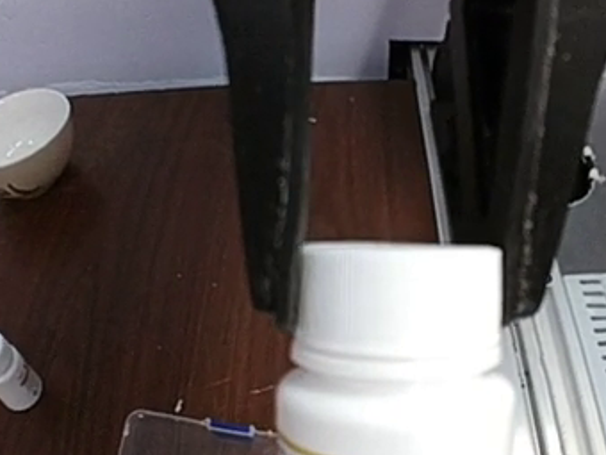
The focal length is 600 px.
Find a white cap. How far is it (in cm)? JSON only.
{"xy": [391, 311], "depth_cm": 6.8}
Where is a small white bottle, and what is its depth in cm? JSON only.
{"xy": [6, 373], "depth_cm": 32.1}
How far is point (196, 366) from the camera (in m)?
0.382
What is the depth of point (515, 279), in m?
0.082
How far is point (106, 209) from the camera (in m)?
0.484
